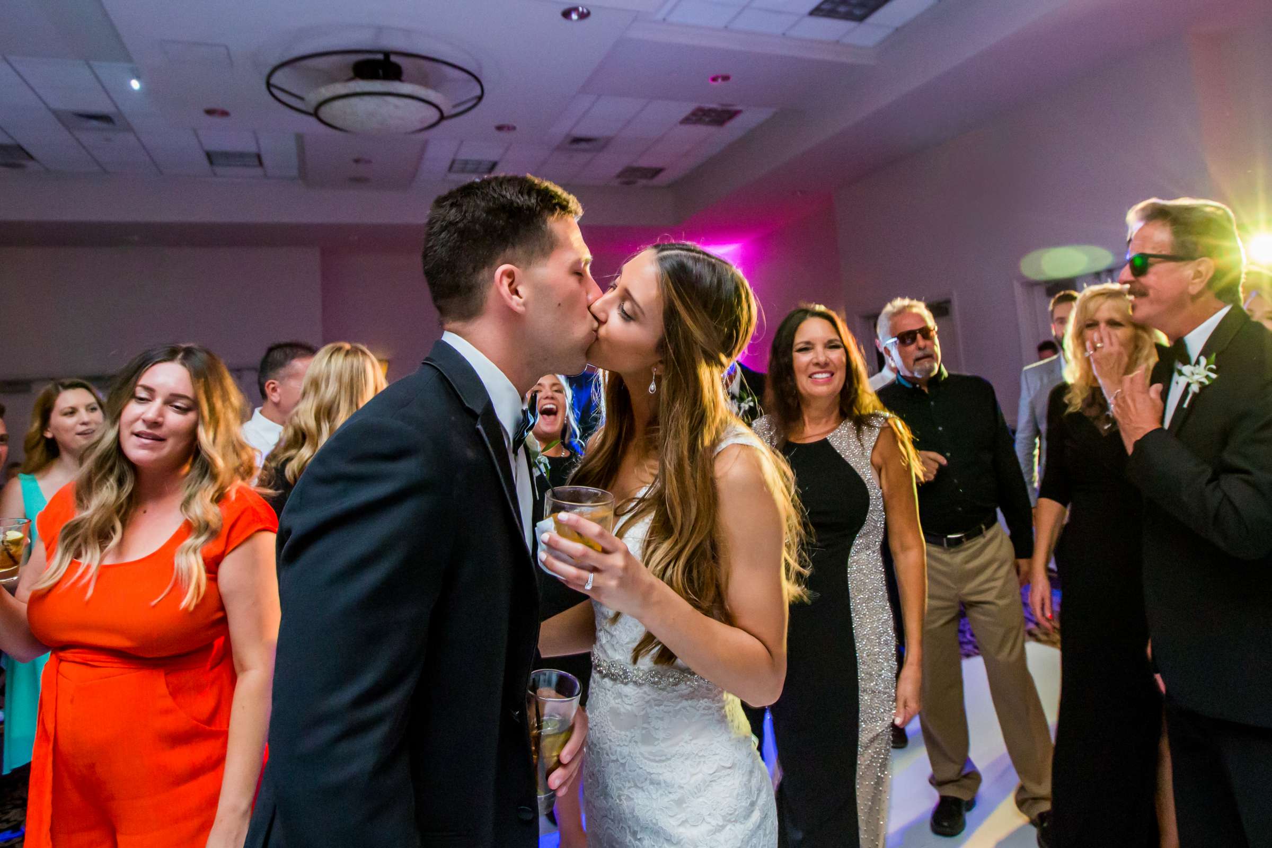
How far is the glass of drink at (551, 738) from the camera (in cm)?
129.2
